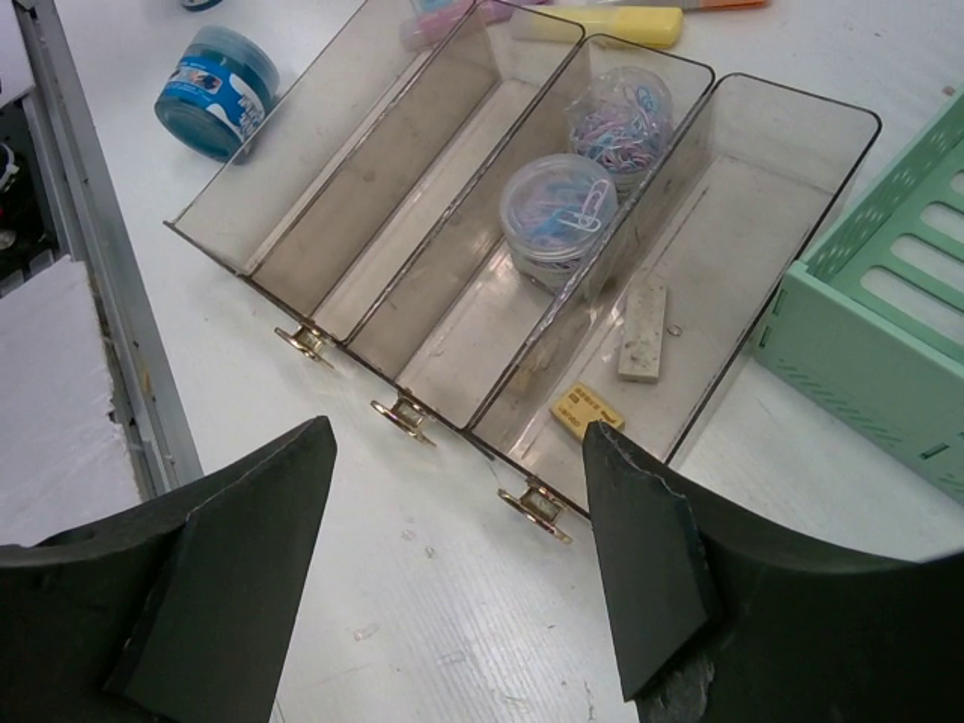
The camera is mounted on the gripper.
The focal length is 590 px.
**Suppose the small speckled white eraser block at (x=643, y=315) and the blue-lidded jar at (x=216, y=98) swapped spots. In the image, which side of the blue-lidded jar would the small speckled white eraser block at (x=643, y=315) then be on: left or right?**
left

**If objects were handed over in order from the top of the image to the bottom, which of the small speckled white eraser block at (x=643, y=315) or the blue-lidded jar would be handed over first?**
the blue-lidded jar

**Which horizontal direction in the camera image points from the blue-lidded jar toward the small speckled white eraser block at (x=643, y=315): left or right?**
right

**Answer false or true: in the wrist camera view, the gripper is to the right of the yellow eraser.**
false

